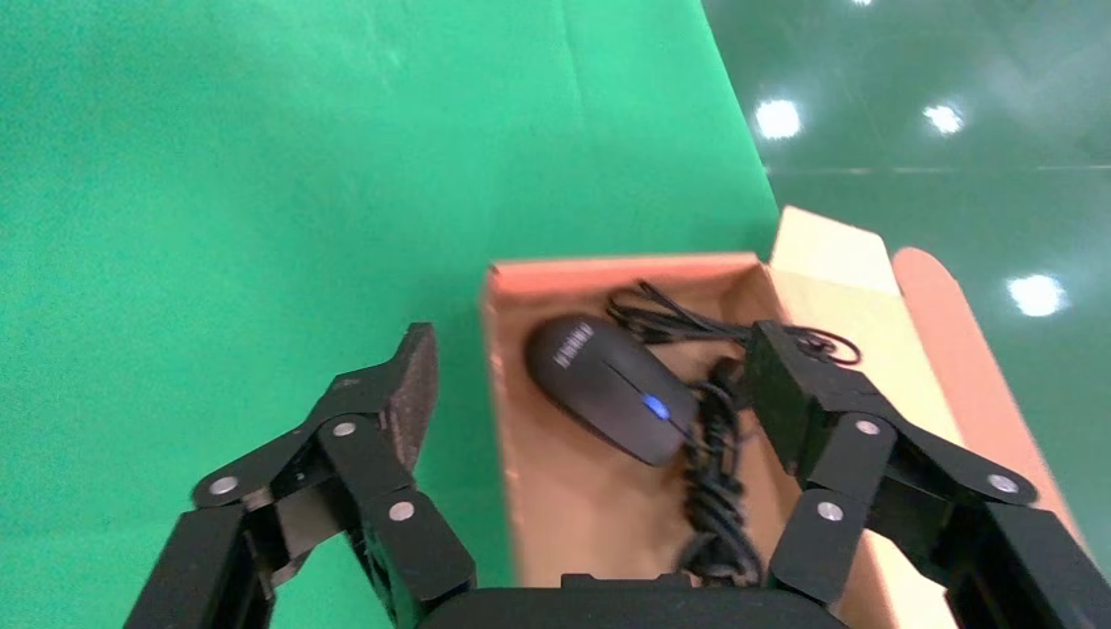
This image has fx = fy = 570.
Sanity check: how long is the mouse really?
approx. 10.7 cm
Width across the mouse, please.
approx. 5.7 cm
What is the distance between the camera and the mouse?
approx. 32.1 cm
